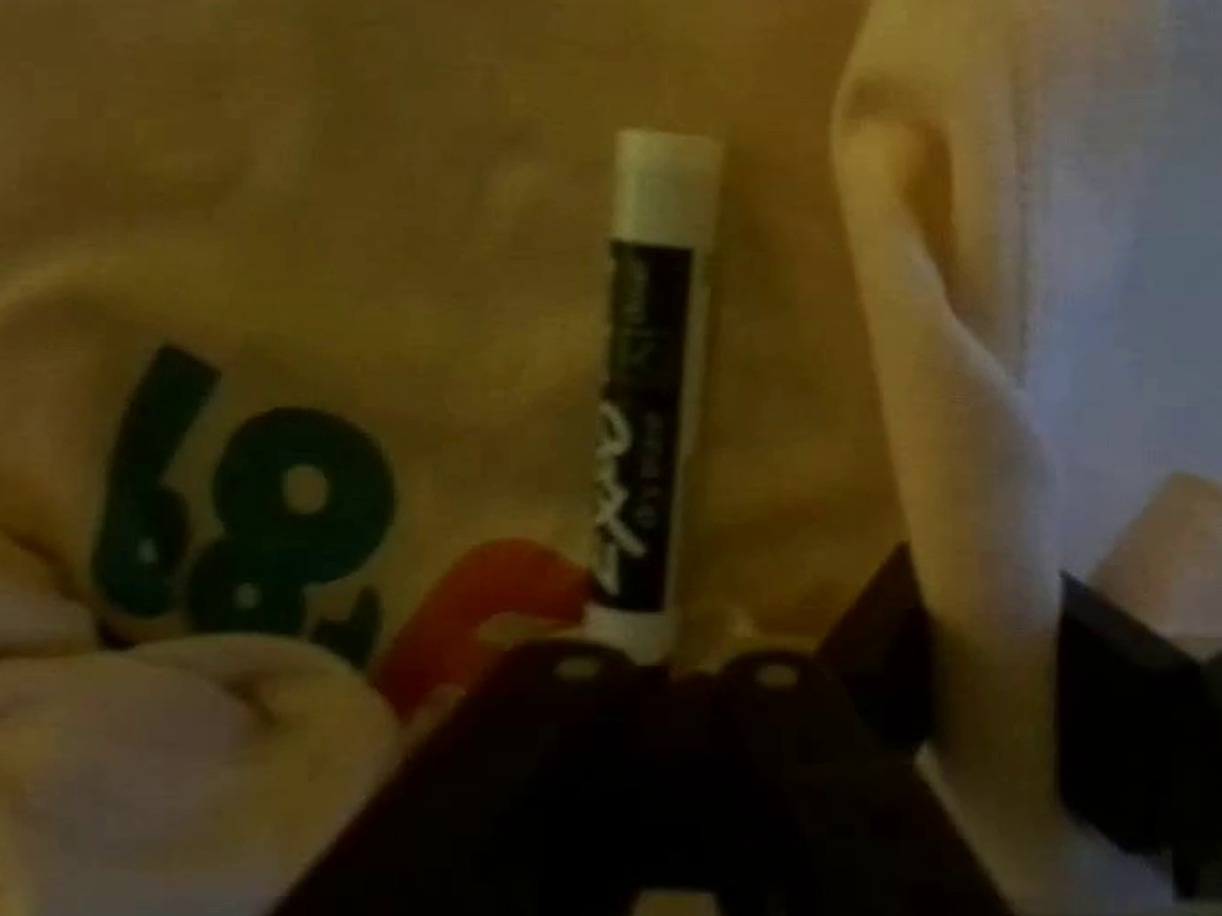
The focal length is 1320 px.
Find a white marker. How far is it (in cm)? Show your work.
Location: (650, 387)
Edges: (602, 394), (696, 400)
Apparent span = √((696 - 602)² + (400 - 394)²) = 94 px
Physical span ≈ 1.6 cm
Distance = focal length × physical span / apparent span = 1320 × 1.6 / 94 = 22.5 cm
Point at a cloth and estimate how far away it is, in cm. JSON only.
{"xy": [279, 170], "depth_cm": 23.4}
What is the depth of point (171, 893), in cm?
21.9
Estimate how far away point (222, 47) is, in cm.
23.0
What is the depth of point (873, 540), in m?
0.24
